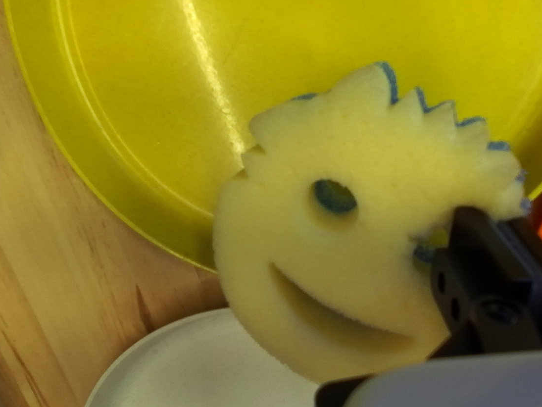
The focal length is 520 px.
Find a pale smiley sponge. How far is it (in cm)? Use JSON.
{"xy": [365, 165], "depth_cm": 15.1}
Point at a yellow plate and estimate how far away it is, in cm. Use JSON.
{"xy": [163, 54], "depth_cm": 23.9}
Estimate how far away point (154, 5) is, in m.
0.233
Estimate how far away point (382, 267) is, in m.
0.162
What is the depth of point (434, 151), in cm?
14.5
